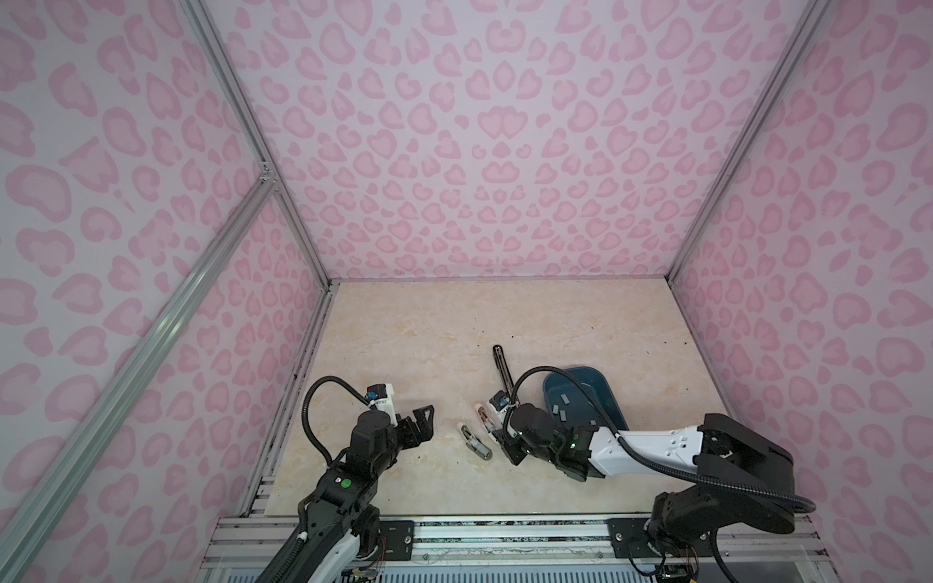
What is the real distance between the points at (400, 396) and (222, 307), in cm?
45.7
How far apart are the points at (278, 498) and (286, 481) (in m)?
0.037
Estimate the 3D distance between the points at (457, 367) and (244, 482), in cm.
57.9
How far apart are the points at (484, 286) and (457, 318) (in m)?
0.159
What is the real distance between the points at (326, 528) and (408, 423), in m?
0.230
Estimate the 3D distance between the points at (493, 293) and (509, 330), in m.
0.155
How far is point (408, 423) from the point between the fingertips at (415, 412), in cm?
11.3
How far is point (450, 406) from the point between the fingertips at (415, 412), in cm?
12.7
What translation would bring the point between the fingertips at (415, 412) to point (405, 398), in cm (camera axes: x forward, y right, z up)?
11.8, -4.8, 0.4
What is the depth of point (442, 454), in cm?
86.9
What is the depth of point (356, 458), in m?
0.624
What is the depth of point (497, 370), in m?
1.004
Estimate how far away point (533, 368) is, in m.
0.713
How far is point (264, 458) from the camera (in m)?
0.909
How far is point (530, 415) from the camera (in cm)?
64.9
